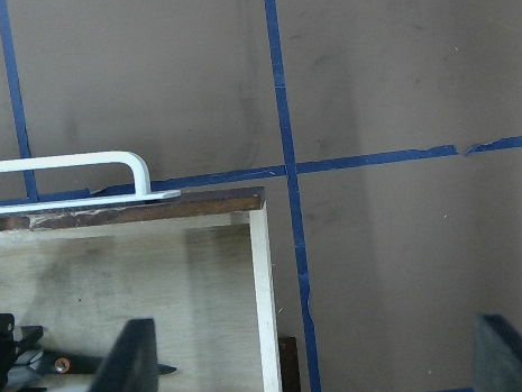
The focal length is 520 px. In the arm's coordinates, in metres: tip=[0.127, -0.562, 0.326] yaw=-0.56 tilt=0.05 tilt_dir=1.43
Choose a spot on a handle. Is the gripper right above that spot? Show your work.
Handle: pixel (106, 157)
Going straight down, the gripper lands at: (293, 182)
Offset right in the picture ≈ -0.125 m
Offset up in the picture ≈ 0.038 m
Picture right, in the arm's axes = (cos(yaw), sin(yaw)) = (cos(-0.56), sin(-0.56)) = (0.847, -0.531)
Picture up, in the arm's axes = (-sin(yaw), cos(yaw)) = (0.531, 0.847)
Move = offset right × picture right + offset up × picture up = -0.125 × (0.847, -0.531) + 0.038 × (0.531, 0.847) = (-0.086, 0.099) m
Target = tip + move = (0.127, -0.562) + (-0.086, 0.099) = (0.041, -0.463) m
Distance to move = √((-0.086)² + 0.099²) = 0.131 m
Lined up (within 0.02 m)? 0.131 ≥ 0.02, so no
